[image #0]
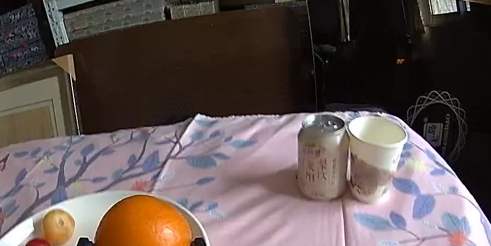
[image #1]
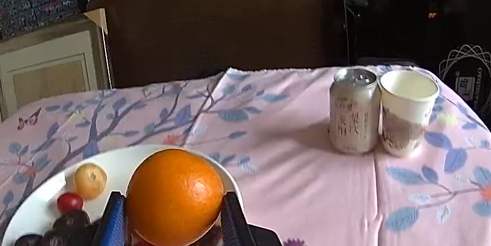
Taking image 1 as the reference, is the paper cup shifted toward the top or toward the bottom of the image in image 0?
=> toward the bottom
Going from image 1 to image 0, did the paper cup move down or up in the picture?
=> down
